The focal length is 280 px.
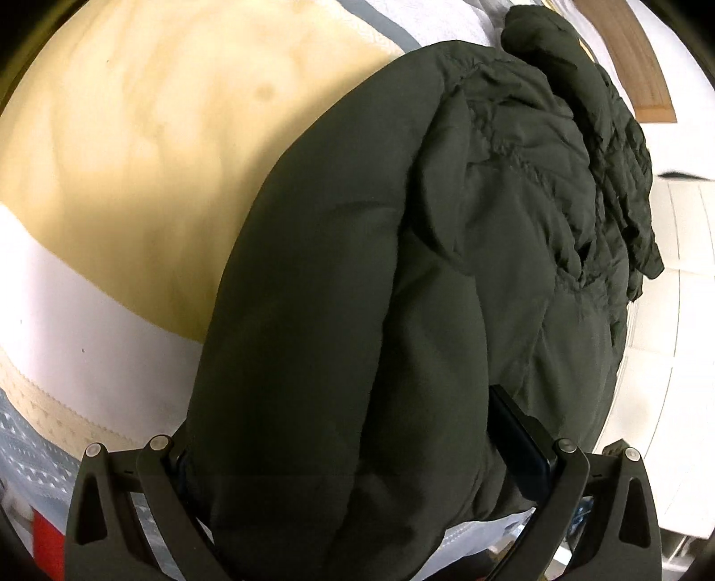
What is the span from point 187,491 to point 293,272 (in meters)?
0.066

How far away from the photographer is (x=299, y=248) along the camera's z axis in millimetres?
62

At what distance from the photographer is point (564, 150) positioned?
114 mm

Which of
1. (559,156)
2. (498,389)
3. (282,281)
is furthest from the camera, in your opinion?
(559,156)

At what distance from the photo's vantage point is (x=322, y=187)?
0.066 m

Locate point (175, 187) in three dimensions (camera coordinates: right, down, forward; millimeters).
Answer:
(-56, -35, 63)

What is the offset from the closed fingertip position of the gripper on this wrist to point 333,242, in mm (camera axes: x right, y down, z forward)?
(-6, -50, -67)

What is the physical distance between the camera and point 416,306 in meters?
0.070

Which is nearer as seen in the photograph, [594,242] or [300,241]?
[300,241]

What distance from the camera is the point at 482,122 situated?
0.103m

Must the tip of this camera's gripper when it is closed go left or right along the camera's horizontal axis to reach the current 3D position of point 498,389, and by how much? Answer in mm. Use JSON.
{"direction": "right", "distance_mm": 52}

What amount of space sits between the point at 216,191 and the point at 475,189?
3.82 inches

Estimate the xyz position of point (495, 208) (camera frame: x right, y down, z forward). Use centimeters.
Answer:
(5.5, -4.0, 9.8)

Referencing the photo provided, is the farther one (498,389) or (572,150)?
(572,150)

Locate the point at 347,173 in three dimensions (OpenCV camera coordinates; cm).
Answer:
(-0.4, -3.6, 6.8)

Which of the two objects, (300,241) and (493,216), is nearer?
(300,241)

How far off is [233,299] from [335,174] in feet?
0.136

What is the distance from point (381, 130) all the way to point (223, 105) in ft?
0.177

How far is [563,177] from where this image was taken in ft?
0.377

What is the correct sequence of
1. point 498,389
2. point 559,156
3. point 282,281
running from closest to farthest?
point 282,281 → point 498,389 → point 559,156

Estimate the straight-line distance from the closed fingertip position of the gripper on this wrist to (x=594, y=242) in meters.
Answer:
0.175

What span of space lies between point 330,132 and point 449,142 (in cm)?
4.5

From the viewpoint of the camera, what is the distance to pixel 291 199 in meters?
0.064

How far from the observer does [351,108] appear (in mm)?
70

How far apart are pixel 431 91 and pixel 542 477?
0.461 ft

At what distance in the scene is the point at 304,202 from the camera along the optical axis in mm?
64
